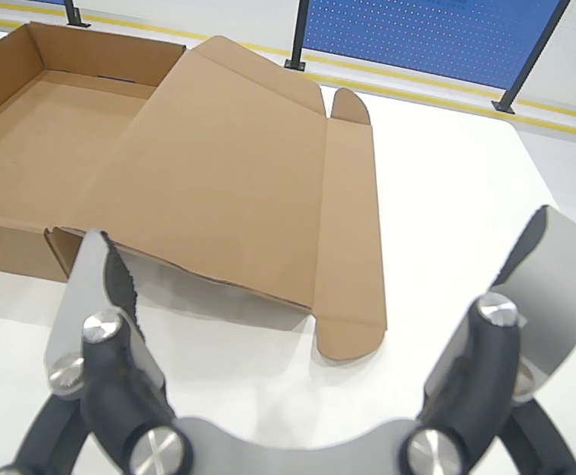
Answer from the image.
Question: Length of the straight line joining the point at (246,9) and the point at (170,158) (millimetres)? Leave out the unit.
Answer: 2329

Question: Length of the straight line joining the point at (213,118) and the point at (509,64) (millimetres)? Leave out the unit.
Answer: 2579

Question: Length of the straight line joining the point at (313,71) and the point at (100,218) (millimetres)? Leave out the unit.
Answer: 2366

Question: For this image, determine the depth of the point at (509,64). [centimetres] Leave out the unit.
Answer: 221.7

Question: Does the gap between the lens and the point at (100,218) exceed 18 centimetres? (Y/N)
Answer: Y

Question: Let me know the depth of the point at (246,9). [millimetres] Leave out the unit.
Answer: 2208

